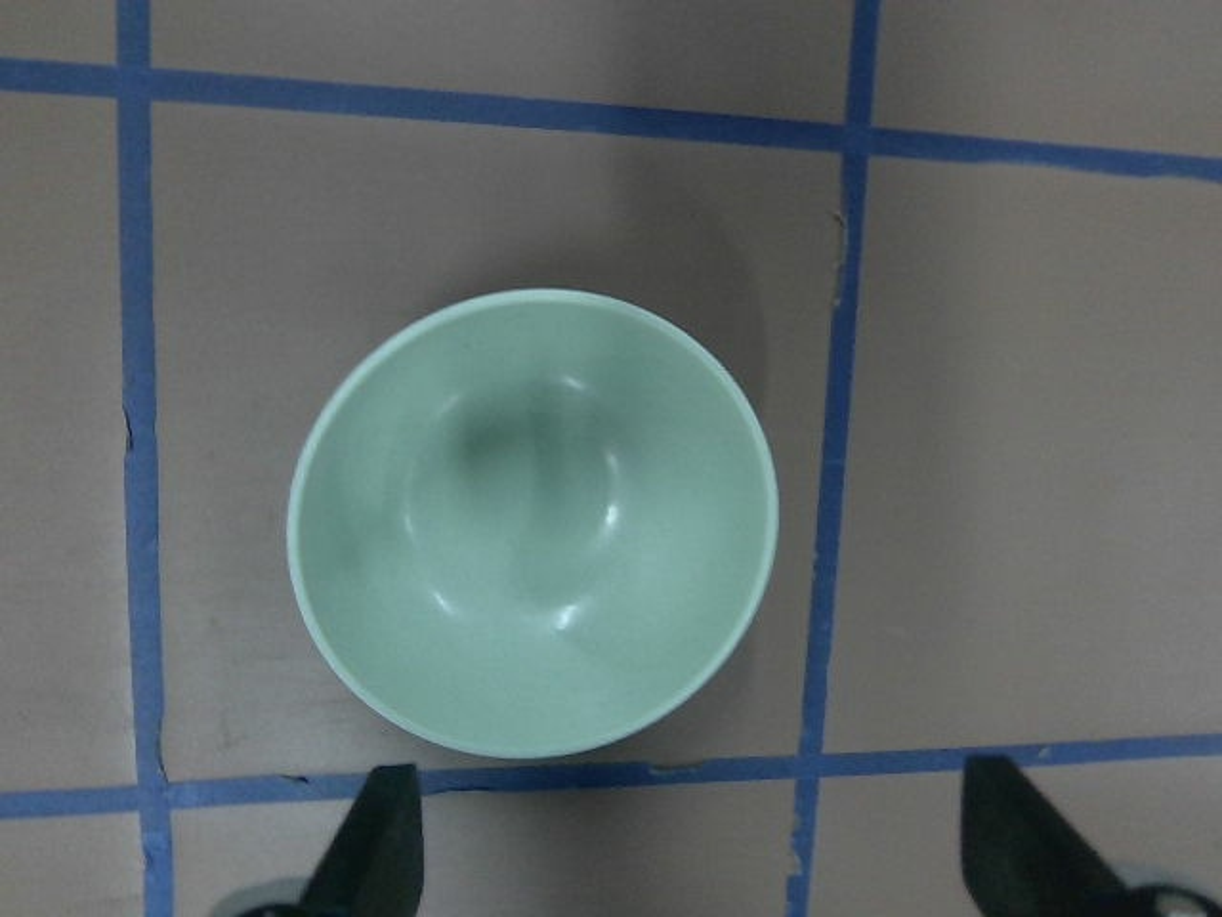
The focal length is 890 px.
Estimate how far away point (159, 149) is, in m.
0.282
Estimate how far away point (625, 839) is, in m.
0.342
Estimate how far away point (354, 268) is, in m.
0.297
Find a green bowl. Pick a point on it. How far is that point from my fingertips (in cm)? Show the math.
Where the fingertips would meet: pixel (684, 779), depth ≈ 16.0 cm
Green bowl: pixel (531, 501), depth ≈ 30.4 cm
Forward = object depth − fingertip depth = 30.4 − 16.0 = 14.4 cm
Right of the fingertips ≈ -4.1 cm
Down from the fingertips ≈ -4.4 cm
Distance = √(forward² + right² + down²) = √(14.4² + (-4.1)² + (-4.4)²) = 15.6 cm
